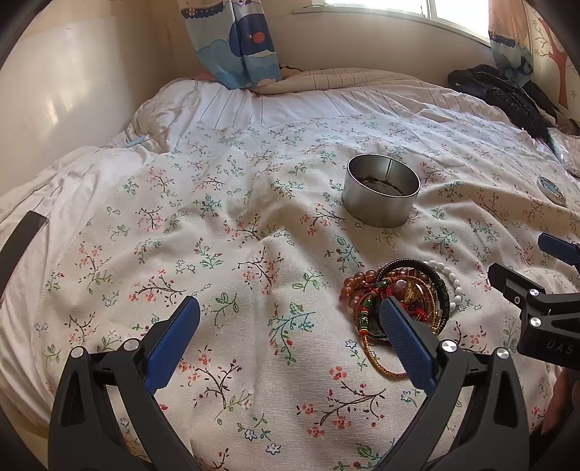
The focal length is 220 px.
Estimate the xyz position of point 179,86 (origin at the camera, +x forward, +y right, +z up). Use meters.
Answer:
(0.625, -0.407, 0.562)

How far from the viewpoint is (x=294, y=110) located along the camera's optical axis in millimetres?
628

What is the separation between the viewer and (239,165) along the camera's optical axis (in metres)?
0.405

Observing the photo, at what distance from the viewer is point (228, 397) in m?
0.135

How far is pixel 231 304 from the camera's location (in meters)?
0.189

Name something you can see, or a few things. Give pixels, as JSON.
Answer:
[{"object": "open round metal tin", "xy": [380, 190]}]

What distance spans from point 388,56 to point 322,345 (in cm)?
123.1

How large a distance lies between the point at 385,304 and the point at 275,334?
0.089 metres

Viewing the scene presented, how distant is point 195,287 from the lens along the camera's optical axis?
0.690 feet

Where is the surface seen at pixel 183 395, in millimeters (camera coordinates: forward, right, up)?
(126, -81, -124)

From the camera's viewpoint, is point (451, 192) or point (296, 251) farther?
point (451, 192)

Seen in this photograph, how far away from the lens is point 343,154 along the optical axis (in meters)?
0.364

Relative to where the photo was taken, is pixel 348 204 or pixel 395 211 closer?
pixel 395 211

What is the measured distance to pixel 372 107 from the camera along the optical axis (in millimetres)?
595

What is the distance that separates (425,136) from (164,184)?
548 millimetres

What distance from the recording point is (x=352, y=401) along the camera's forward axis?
11.0 centimetres

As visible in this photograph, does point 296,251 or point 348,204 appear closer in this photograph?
point 296,251

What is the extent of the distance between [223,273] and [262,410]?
13.9 cm
